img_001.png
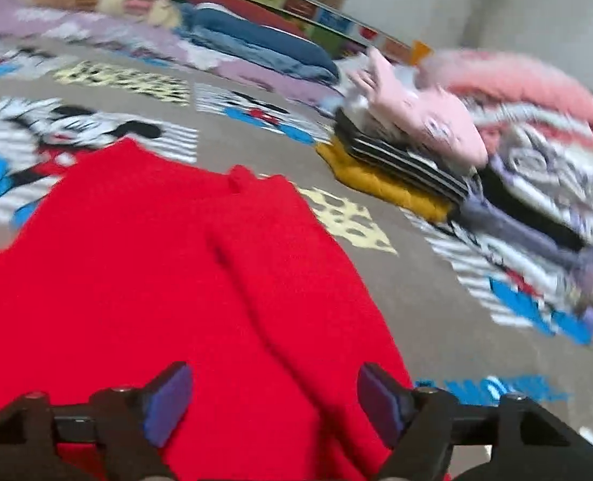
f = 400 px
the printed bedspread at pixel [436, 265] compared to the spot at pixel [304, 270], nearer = spot at pixel [304, 270]
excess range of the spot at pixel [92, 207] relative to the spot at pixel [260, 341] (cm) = 4
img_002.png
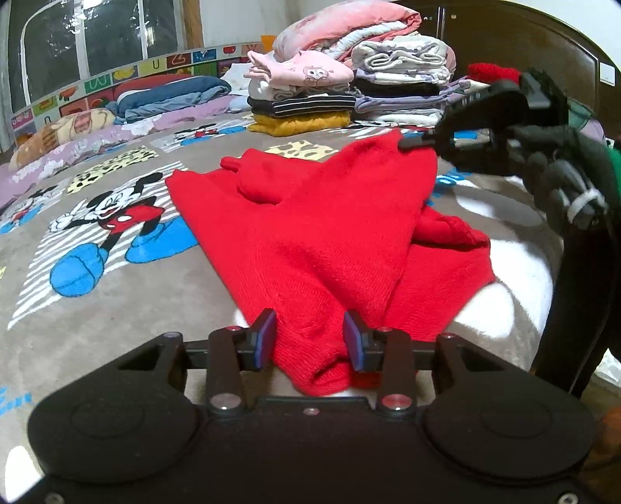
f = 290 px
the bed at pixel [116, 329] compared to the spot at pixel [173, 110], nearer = bed at pixel [116, 329]
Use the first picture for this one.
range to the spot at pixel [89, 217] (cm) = 24
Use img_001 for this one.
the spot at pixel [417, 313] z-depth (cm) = 32
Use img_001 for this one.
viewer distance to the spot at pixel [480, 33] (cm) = 171
